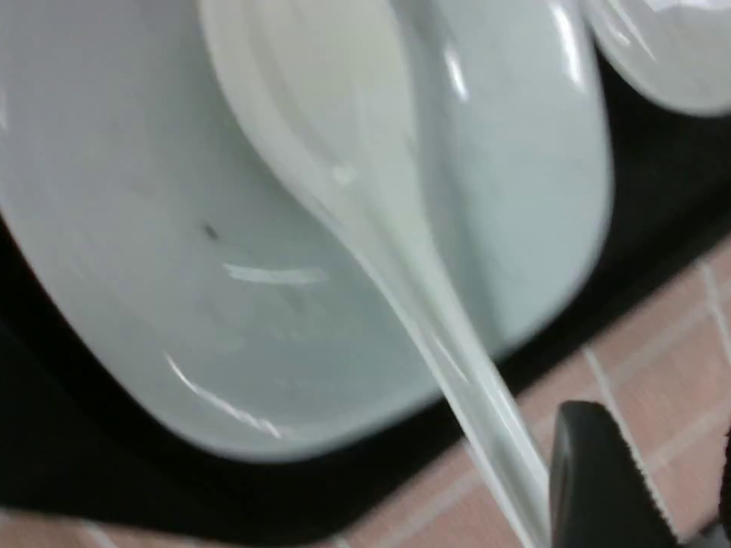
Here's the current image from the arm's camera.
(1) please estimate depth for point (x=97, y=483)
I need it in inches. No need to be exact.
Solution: Close to 7 in.
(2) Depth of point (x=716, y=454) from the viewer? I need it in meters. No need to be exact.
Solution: Point (x=716, y=454) sits about 0.25 m away.
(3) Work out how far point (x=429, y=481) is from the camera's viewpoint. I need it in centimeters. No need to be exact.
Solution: 22 cm.
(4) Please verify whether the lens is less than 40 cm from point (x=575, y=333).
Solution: Yes
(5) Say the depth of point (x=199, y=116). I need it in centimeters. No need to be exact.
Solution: Its depth is about 17 cm.
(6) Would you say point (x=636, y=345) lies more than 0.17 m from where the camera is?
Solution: Yes
